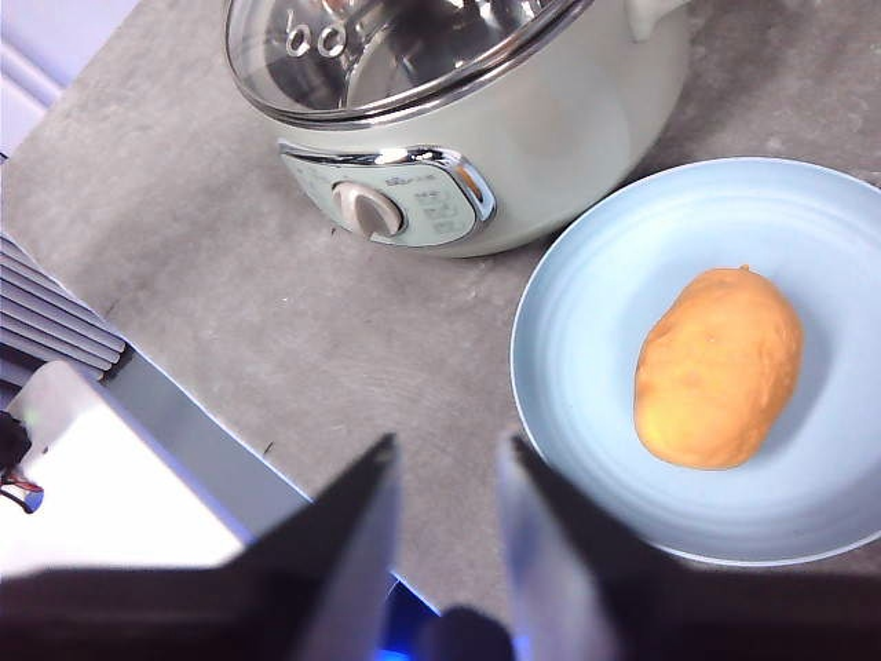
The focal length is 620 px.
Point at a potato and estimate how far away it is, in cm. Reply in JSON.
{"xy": [719, 368], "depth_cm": 24.9}
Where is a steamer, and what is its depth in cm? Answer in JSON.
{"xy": [551, 123], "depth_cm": 28.8}
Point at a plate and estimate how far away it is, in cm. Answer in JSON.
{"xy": [580, 331], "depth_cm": 33.5}
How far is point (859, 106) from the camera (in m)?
0.33
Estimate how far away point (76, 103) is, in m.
0.68
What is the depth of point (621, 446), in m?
0.30
